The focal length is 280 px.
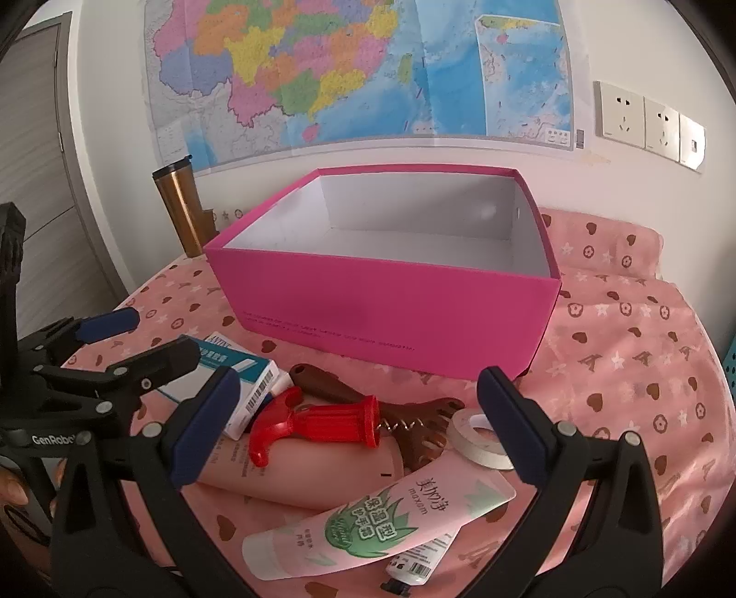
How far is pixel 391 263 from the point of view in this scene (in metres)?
0.167

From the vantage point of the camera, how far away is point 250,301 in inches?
10.15

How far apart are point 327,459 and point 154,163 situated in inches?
34.07

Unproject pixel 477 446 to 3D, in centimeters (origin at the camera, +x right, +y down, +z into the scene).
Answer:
(6.5, 8.6, 12.6)

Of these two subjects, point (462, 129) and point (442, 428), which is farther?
point (462, 129)

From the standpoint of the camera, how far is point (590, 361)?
182 millimetres

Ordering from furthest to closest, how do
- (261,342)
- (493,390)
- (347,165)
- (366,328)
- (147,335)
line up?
1. (347,165)
2. (147,335)
3. (261,342)
4. (366,328)
5. (493,390)

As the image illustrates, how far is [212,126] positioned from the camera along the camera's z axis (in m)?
0.469

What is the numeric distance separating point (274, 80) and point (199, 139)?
0.817 ft

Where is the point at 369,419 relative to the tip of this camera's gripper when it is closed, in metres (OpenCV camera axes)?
(0.006, 0.040, 0.024)

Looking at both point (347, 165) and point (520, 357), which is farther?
point (347, 165)

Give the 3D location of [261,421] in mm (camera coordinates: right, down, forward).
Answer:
(-64, 89, 169)

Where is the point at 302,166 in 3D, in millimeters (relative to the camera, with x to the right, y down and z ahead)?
(-95, -213, 457)

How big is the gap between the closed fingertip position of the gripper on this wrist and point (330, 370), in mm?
117

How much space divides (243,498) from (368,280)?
0.582 feet

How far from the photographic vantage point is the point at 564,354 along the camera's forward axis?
0.654 ft

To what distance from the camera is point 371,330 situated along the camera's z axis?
21.3 centimetres

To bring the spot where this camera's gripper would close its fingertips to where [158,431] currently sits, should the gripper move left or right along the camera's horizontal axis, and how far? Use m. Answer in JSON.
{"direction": "left", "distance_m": 0.058}

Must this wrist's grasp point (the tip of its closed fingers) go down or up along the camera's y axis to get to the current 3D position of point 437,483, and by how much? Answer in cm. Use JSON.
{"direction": "down", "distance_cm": 6.7}

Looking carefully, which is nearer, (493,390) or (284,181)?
(493,390)

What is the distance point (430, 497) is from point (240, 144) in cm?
59.4

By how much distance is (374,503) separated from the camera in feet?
0.386

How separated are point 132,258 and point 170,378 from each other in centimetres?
135.2

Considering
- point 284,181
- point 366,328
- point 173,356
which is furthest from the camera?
point 284,181

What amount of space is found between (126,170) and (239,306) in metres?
0.919

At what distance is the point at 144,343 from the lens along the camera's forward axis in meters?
0.294

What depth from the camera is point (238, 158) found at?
0.494m
